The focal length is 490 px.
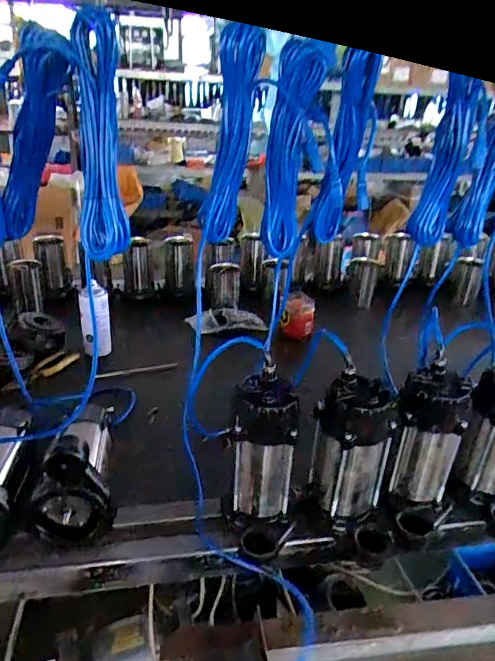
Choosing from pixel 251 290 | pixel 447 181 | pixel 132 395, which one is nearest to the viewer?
pixel 447 181

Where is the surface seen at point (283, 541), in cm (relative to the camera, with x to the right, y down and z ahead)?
(5.1, 30.3, 70.8)

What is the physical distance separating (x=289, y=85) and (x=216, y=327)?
2.208 ft

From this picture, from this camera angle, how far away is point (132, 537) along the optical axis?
0.720 meters

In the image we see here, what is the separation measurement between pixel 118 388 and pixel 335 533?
56.9 cm

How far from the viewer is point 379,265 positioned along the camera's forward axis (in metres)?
1.601

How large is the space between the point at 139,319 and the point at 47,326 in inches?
12.38

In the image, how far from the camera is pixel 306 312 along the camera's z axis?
1309 millimetres

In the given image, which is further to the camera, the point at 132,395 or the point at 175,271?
the point at 175,271

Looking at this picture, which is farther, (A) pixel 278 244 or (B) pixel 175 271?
(B) pixel 175 271

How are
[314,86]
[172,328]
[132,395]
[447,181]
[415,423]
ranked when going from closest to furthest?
[415,423] → [314,86] → [447,181] → [132,395] → [172,328]

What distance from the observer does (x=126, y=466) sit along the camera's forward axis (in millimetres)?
851

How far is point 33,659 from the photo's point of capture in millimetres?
1295

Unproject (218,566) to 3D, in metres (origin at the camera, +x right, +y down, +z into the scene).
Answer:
(-0.042, 0.343, 0.716)

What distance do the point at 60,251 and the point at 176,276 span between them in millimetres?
369

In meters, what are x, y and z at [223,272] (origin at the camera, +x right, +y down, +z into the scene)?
(-0.075, -0.176, 1.504)

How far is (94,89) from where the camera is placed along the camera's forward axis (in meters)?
0.735

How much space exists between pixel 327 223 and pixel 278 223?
0.092 meters

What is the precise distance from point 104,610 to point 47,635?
156 millimetres

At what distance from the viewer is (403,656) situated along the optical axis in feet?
2.077

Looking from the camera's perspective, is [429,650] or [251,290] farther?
[251,290]

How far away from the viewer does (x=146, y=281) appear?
1.642 metres

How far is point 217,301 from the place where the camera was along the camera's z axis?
5.048ft
